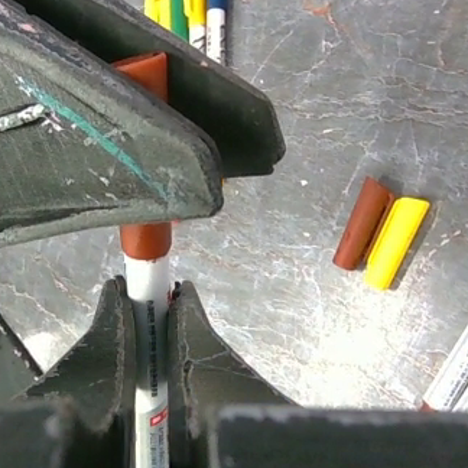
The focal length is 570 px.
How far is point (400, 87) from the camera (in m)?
0.25
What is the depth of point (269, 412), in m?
0.04
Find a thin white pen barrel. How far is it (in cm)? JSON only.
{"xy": [149, 276], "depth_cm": 11.6}
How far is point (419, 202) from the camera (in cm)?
23.2
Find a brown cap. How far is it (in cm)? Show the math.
Location: (373, 202)
Edge pixels: (341, 267), (382, 184)
Span in pixels = √((382 − 341)² + (267 − 184)²) = 93 px
Real span ≈ 4.0 cm
Distance = focal length × real span / span in pixels = 570 × 4.0 / 93 = 24.5 cm
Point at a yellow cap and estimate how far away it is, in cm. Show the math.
Location: (405, 217)
Edge pixels: (371, 285), (414, 199)
Span in pixels = √((414 − 371)² + (285 − 199)²) = 96 px
Real span ≈ 4.1 cm
Distance = focal length × real span / span in pixels = 570 × 4.1 / 96 = 24.3 cm
